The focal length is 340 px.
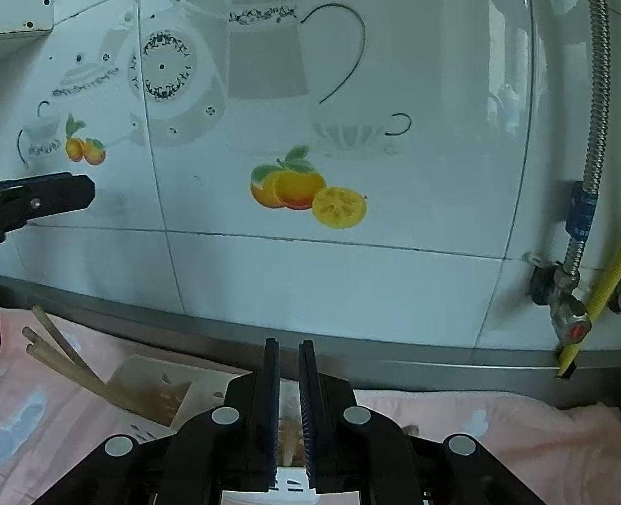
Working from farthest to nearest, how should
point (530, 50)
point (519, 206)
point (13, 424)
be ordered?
1. point (13, 424)
2. point (519, 206)
3. point (530, 50)

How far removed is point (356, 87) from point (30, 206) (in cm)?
22.8

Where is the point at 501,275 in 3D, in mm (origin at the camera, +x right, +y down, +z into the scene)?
(179, 19, 285)

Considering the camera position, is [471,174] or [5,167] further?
[5,167]

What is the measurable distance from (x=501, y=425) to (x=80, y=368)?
0.424 m

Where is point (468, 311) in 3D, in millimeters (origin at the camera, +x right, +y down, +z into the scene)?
(157, 57, 310)

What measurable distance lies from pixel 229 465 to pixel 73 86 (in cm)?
37.8

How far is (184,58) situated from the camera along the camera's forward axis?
24.3 cm

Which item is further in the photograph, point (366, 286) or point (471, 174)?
point (366, 286)

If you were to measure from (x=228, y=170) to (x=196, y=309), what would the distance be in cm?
17.3

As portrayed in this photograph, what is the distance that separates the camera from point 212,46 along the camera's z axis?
23.6cm

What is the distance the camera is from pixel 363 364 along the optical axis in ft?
1.089

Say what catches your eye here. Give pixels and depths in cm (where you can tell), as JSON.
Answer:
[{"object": "pink towel", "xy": [508, 431], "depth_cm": 31.0}, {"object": "tan wooden stick", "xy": [288, 442], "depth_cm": 23.4}, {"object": "holder", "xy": [152, 381], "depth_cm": 28.8}, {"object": "sticks", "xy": [63, 354]}]

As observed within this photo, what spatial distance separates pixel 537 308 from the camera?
0.961ft

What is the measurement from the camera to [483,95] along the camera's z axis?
0.219 meters

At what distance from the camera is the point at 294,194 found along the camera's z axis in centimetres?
28.8

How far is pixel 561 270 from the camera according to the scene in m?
0.243

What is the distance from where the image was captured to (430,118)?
0.777 feet
